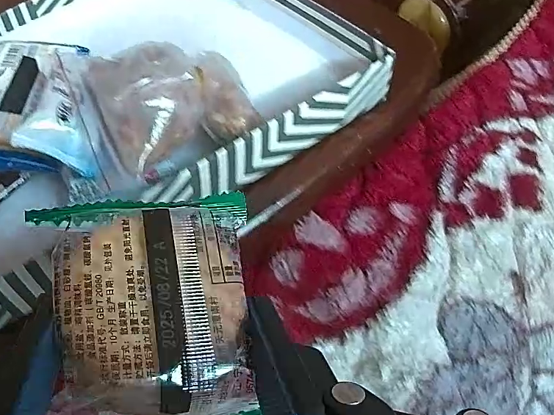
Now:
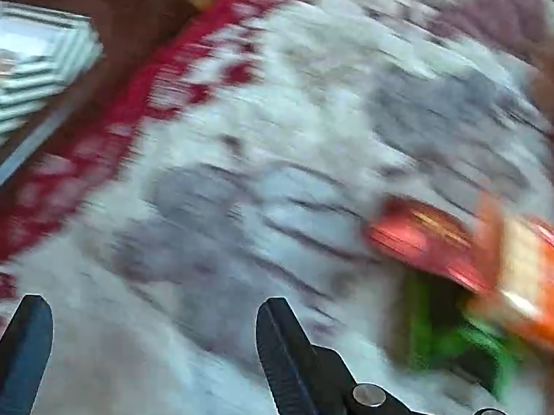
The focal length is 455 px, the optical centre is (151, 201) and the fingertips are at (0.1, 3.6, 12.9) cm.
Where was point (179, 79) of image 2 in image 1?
[470, 173]
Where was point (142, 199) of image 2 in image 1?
[436, 330]
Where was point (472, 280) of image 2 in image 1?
out of view
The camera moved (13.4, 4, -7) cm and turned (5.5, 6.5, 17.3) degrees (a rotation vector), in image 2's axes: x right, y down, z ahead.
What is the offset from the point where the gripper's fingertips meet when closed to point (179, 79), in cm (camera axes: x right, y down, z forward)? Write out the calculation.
Same point in image 1: (470, 173)
Lens distortion: too large to triangulate
Estimated depth ≈ 32.2 cm
Right of the camera ≈ 2.0 cm
Down from the camera ≈ -8.9 cm
From the fingertips = (right, down, depth) − fingertips = (2.0, -8.9, 32.2) − (0.1, 3.6, 12.9) = (1.9, -12.5, 19.3) cm
Between the fingers? no
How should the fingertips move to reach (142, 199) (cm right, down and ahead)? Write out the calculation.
Same point in image 1: (436, 330)
Lens distortion: too large to triangulate
Estimated depth ≈ 26.1 cm
Right of the camera = (x − centre x) × depth ÷ focal length = (142 − 151) × 26.1 ÷ 455 = -0.5 cm
Down from the camera = (y − centre y) × depth ÷ focal length = (199 − 201) × 26.1 ÷ 455 = -0.1 cm
From the fingertips = (right, down, depth) − fingertips = (-0.5, -0.1, 26.1) − (0.1, 3.6, 12.9) = (-0.6, -3.7, 13.2) cm
Between the fingers? no
